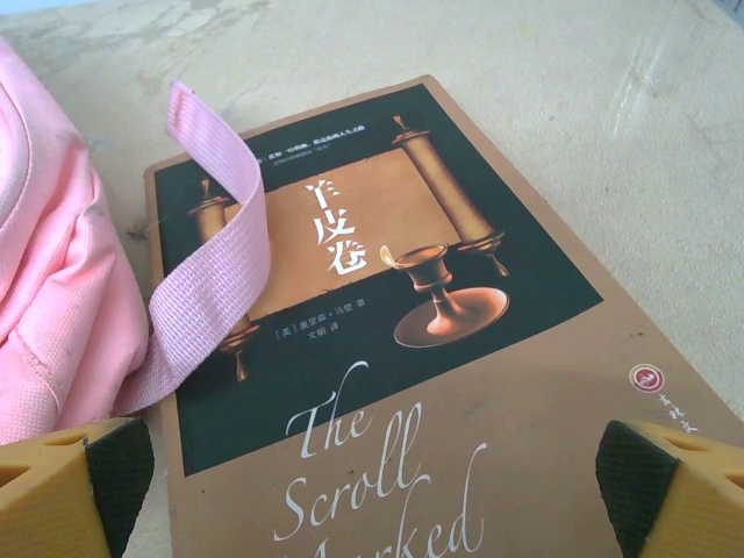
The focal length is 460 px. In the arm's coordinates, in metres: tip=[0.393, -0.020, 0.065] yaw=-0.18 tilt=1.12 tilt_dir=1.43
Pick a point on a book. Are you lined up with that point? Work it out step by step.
Book: pixel (422, 380)
Going straight down, the gripper lands at: (384, 483)
Offset right in the image ≈ 0.012 m
Offset up in the image ≈ 0.029 m
Image right, in the arm's axes = (cos(yaw), sin(yaw)) = (cos(-0.18), sin(-0.18)) = (0.984, -0.179)
Image up, in the arm's axes = (-sin(yaw), cos(yaw)) = (0.179, 0.984)
Move = offset right × image right + offset up × image up = 0.012 × (0.984, -0.179) + 0.029 × (0.179, 0.984) = (0.017, 0.026) m
Target = tip + move = (0.393, -0.020) + (0.017, 0.026) = (0.410, 0.006) m
Distance to move = √(0.017² + 0.026²) = 0.031 m
Lined up (within 0.02 m)? 0.031 ≥ 0.02, so no
